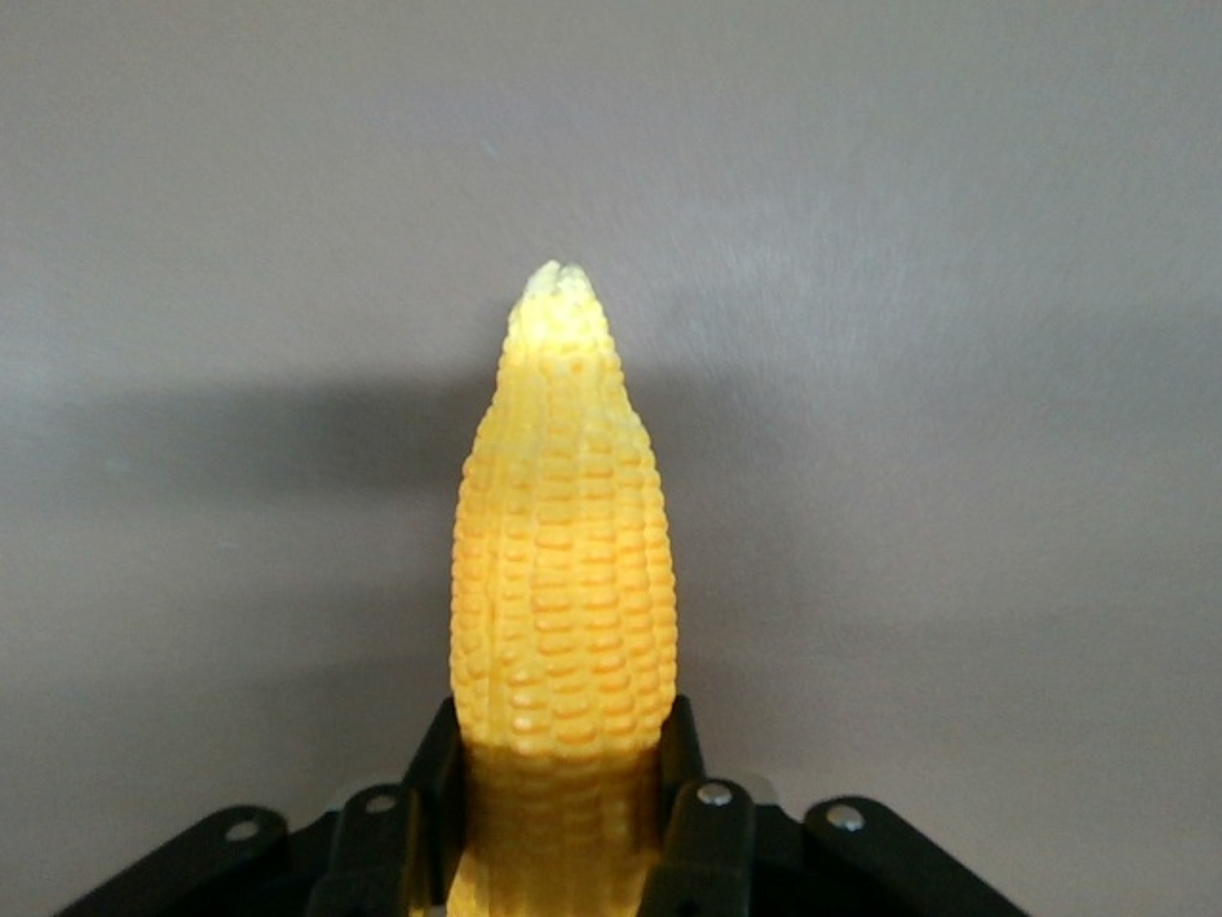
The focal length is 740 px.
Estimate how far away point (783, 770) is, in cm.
18.7
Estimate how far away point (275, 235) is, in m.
0.167
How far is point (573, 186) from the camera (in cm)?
16.6
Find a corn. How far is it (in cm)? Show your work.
Location: (562, 621)
Endpoints: (454, 588), (673, 591)
Apparent size = √((673 − 454)² + (591 − 588)²) = 219 px
True size ≈ 4.1 cm
Distance = focal length × true size / apparent size = 740 × 4.1 / 219 = 13.9 cm
